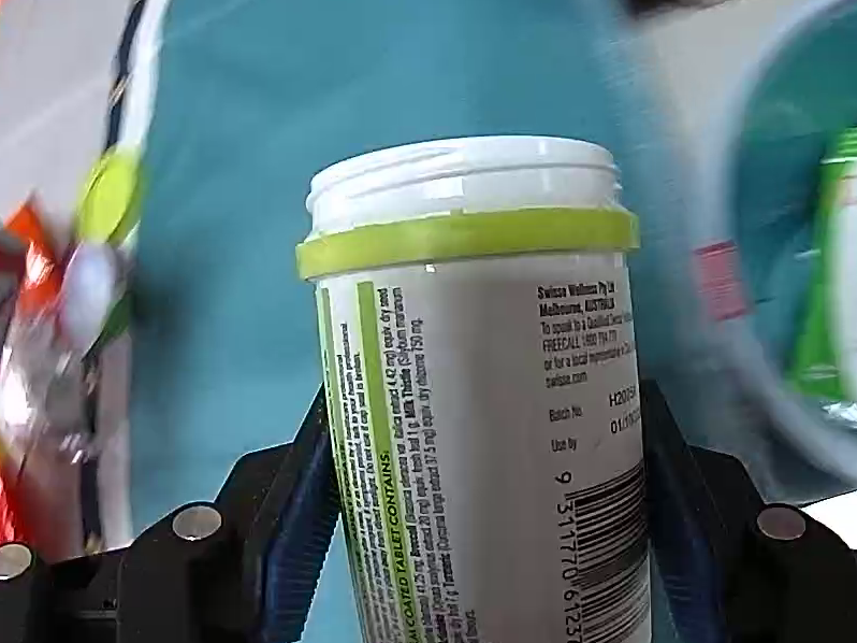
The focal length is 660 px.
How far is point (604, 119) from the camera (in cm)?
23.0
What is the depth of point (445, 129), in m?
0.228
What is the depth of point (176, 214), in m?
0.297
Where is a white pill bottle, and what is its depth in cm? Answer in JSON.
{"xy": [487, 434], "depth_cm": 8.3}
